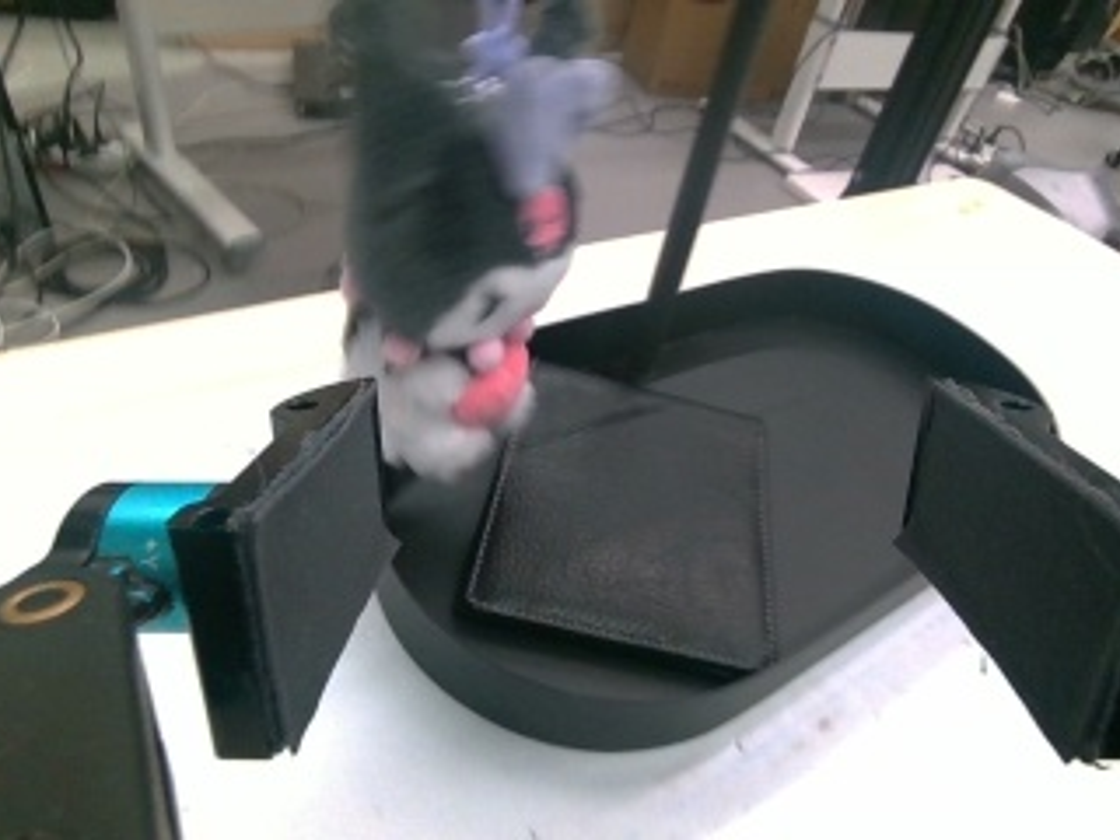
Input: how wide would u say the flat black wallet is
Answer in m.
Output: 0.090 m
